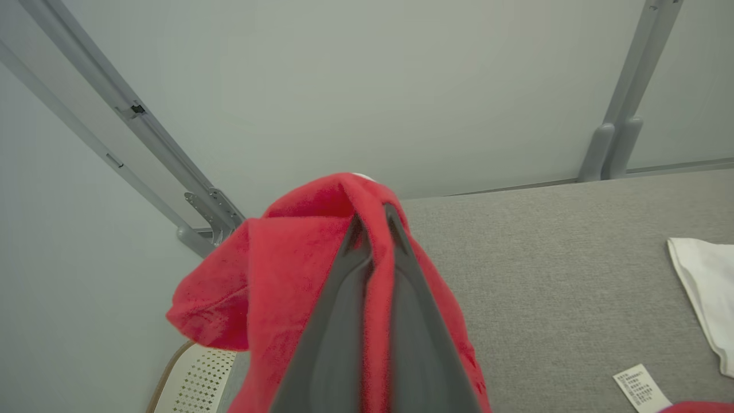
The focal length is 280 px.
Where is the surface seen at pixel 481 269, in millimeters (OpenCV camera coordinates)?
(112, 68, 271)

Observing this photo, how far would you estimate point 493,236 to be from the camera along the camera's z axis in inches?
11.51

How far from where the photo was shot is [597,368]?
0.196 meters

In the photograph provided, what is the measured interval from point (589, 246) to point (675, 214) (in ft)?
0.306

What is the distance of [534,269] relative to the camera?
10.18 inches

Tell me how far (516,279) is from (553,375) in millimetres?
79

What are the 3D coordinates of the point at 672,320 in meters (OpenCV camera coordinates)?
(0.235, 0.094, 0.201)

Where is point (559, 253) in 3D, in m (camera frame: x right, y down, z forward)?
(0.184, 0.052, 0.264)

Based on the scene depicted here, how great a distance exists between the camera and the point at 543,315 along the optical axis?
231mm

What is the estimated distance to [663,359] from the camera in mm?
188

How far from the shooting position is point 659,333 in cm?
19.9

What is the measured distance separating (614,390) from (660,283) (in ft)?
0.334

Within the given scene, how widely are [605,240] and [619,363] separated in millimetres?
111

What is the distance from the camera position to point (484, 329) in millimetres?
237

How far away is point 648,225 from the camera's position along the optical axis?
25.8 centimetres

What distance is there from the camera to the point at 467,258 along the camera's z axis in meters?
0.282

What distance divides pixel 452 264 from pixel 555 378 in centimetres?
11.8

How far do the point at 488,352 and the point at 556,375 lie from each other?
0.161 feet
